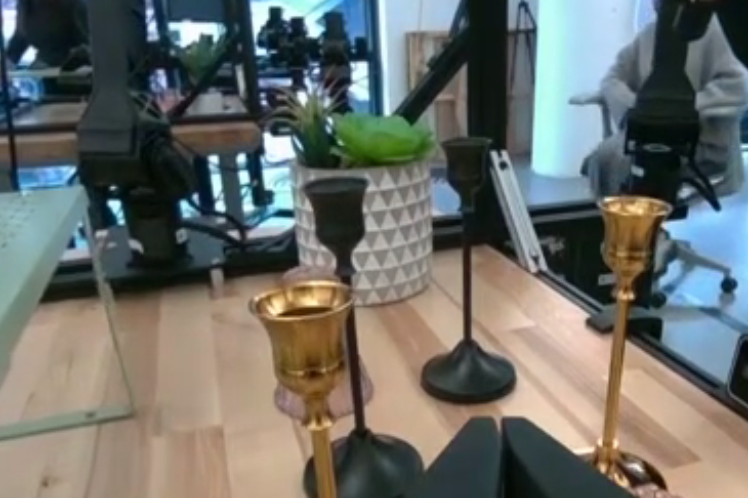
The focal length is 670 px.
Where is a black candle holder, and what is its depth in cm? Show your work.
Pixel: (470, 378)
Opposite edges: (468, 138), (468, 402)
Size in pixels = 402 - 138 = 264 px
Physical size ≈ 17.7 cm
Distance = focal length · physical size / size in pixels = 670 · 17.7 / 264 = 44.9 cm
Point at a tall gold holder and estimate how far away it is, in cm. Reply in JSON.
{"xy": [302, 310], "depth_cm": 20.7}
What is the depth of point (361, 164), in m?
0.586
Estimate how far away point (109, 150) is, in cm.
60.2
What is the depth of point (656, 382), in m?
0.482
